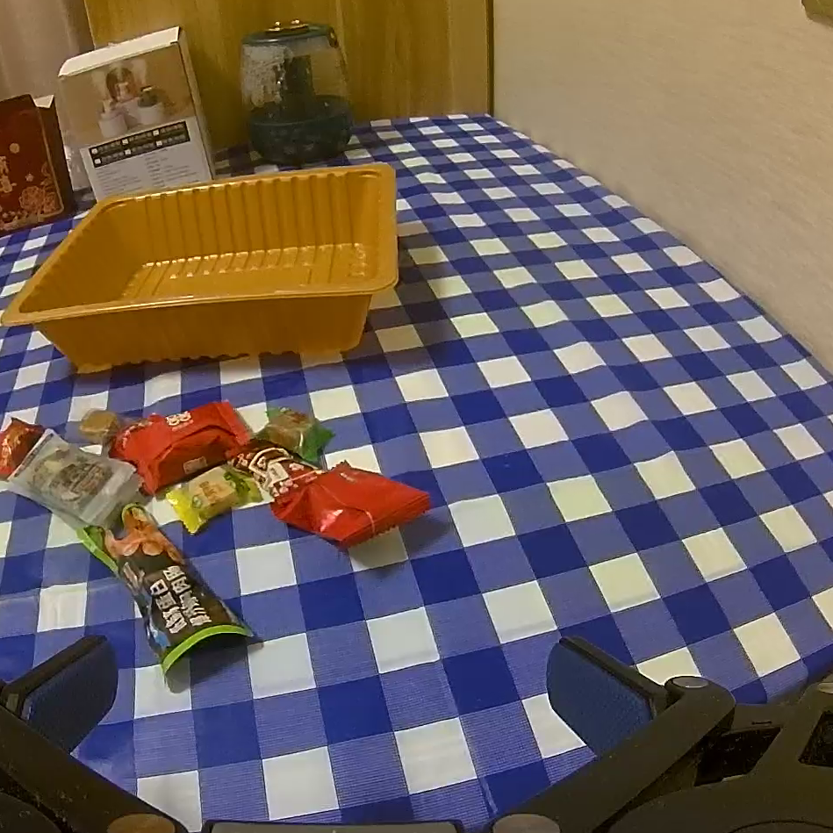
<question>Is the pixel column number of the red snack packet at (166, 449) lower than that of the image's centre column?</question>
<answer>yes</answer>
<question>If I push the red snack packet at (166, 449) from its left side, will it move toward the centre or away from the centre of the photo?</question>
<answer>toward the centre</answer>
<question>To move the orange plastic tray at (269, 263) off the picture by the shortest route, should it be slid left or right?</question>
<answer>left</answer>
